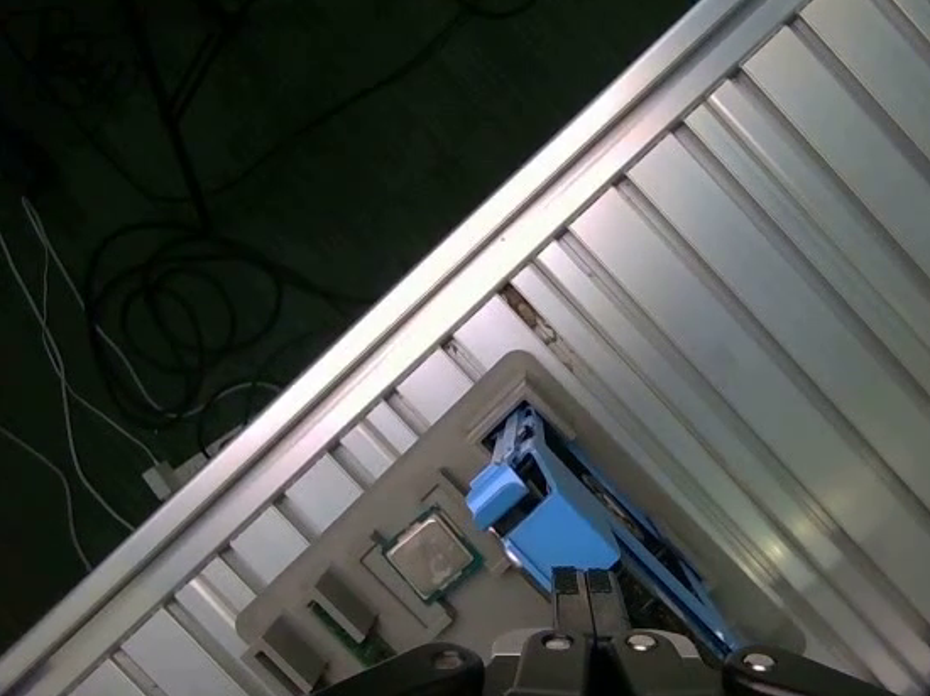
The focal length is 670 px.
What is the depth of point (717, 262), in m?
0.343
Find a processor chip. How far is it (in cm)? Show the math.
Location: (428, 554)
Opposite edges: (406, 528), (454, 583)
Size in the image = sqrt((454 - 406)**2 + (583 - 528)**2) = 73 px
Physical size ~ 3.6 cm
Depth = focal length * physical size / size in the image = 670 * 3.6 / 73 = 33.0 cm
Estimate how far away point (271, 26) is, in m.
1.156
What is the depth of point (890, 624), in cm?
35.0
